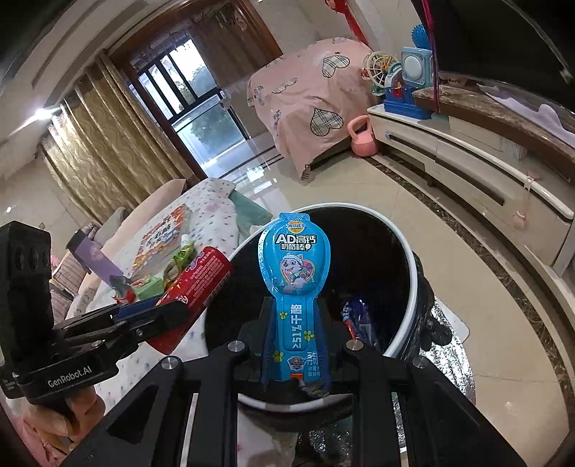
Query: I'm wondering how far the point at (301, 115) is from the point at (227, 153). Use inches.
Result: 102.5 inches
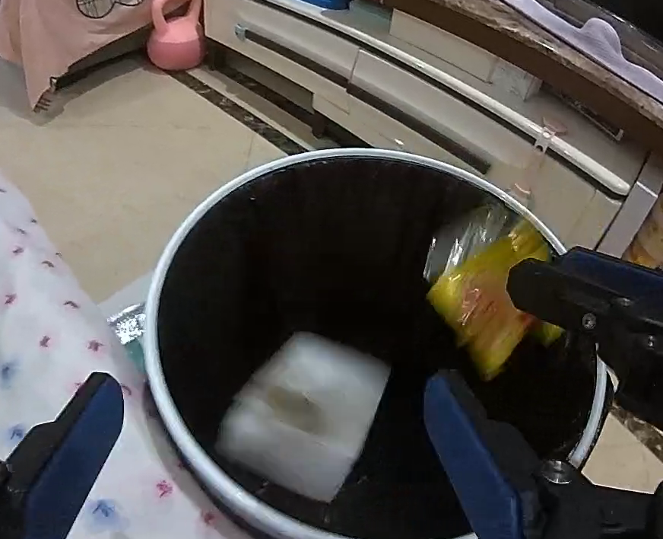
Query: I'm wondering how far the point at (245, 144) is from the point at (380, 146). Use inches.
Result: 13.1 inches
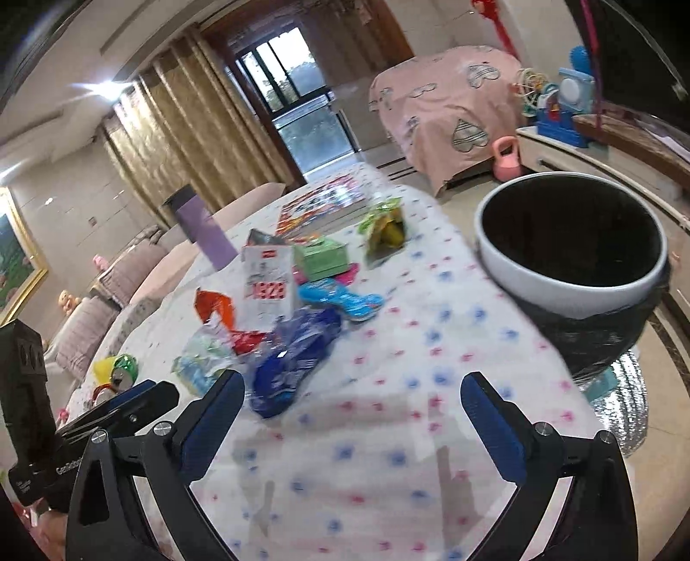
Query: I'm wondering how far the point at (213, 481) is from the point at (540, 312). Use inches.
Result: 11.7 inches
